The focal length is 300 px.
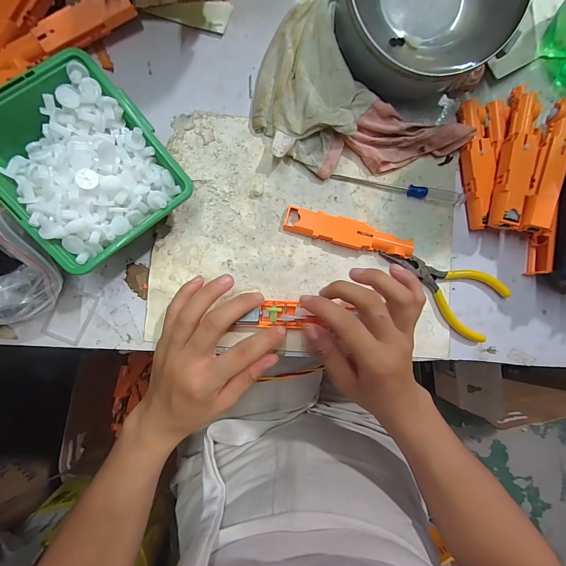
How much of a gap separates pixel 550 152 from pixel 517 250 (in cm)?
8.9

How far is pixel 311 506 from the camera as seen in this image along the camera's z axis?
27.5 cm

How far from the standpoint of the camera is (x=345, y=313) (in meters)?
0.215

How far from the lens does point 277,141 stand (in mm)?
263

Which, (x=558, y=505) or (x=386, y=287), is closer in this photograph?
(x=386, y=287)

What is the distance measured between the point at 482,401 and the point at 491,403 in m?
0.023

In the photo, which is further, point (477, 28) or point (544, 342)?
point (544, 342)

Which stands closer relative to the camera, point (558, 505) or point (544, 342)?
point (544, 342)

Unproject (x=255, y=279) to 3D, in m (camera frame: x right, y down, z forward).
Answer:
(-0.025, -0.003, 0.270)

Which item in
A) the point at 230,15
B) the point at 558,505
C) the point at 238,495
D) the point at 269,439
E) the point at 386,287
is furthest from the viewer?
the point at 558,505

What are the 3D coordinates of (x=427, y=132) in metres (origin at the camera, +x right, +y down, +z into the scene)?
(0.133, -0.138, 0.274)

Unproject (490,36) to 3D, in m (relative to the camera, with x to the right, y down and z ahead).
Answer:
(0.166, -0.197, 0.240)

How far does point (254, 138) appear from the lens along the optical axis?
27.6 centimetres

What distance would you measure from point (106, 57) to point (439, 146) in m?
0.314

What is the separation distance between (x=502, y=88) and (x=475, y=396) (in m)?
0.671

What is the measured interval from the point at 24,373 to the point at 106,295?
0.803 meters

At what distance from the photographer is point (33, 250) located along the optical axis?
0.689 ft

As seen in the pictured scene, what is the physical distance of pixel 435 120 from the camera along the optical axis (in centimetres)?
29.2

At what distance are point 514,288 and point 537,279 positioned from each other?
2.7 cm

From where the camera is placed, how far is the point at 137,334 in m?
0.259

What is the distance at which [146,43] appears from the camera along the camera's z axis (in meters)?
0.272

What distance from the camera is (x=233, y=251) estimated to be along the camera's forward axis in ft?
0.883

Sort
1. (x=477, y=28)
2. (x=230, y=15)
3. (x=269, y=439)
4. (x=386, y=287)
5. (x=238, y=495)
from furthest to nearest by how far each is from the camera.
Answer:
1. (x=269, y=439)
2. (x=238, y=495)
3. (x=230, y=15)
4. (x=477, y=28)
5. (x=386, y=287)
